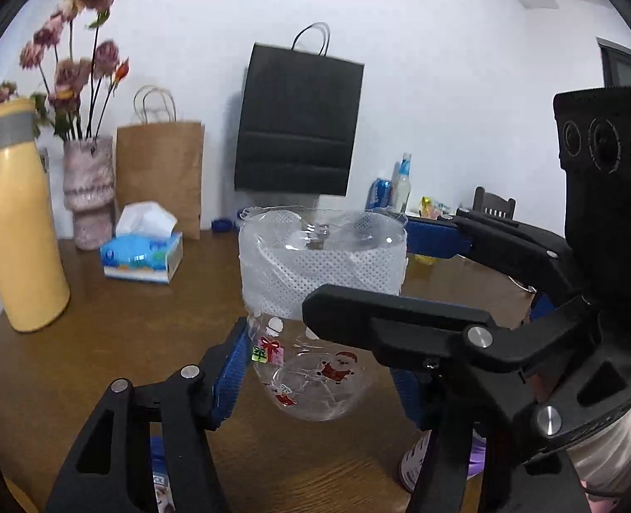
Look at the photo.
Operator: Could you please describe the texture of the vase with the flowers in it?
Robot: The pink vase has a bumpy, sculpted texture.
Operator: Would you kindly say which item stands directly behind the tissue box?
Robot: A brown paper bag stands directly behind the tissue box.
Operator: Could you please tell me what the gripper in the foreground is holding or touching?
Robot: The gripper is holding a clear plastic container with a white textured band.
Operator: Find out if the tissue box at pixel 142,257 is farther than 0.2 meters from the camera
Return a boolean.
Robot: True
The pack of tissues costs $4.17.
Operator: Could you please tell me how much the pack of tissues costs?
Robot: $4.17
